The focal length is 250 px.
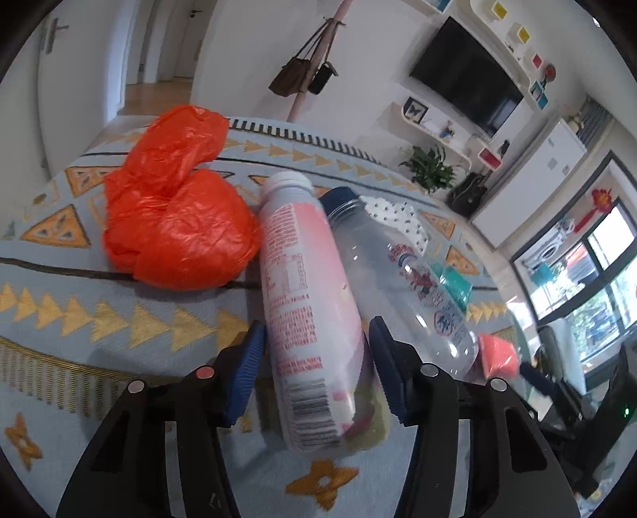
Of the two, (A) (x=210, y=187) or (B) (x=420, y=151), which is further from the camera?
(B) (x=420, y=151)

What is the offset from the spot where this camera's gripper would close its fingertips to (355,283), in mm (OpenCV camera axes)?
(23, -23, 17)

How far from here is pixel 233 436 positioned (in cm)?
9.9

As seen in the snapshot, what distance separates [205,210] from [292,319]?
0.238 ft

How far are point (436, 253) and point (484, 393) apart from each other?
0.213m

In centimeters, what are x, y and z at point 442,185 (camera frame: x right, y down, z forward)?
(101.1, -64.4, 174.7)

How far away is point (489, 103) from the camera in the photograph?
4.327 ft

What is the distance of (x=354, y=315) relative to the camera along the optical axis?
0.111 metres

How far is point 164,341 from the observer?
111 mm

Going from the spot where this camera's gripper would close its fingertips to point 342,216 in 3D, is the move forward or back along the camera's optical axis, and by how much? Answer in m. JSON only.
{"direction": "forward", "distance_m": 0.044}

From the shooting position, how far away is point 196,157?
4.93 inches

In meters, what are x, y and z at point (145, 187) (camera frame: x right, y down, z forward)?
(-0.095, -0.042, 0.105)

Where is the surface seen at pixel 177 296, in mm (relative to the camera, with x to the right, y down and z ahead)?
(-84, 19, 128)

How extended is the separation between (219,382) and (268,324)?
0.150 feet

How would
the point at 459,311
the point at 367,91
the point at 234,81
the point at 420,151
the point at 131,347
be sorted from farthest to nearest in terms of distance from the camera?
the point at 420,151, the point at 367,91, the point at 234,81, the point at 459,311, the point at 131,347

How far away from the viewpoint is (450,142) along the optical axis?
5.672 feet

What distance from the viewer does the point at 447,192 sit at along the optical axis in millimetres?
2220

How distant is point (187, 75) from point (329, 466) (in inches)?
130.13

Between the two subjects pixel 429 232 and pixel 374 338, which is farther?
pixel 429 232

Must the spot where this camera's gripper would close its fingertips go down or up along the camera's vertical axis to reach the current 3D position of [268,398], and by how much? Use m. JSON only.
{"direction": "down", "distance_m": 0.039}

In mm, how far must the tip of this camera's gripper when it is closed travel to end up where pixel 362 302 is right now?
31

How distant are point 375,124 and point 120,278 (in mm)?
1891

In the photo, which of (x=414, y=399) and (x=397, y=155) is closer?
(x=414, y=399)

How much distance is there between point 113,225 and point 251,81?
1621 millimetres

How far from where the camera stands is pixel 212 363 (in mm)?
117

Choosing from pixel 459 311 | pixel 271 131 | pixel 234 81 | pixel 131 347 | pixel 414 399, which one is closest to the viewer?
pixel 414 399

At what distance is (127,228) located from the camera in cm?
9.5
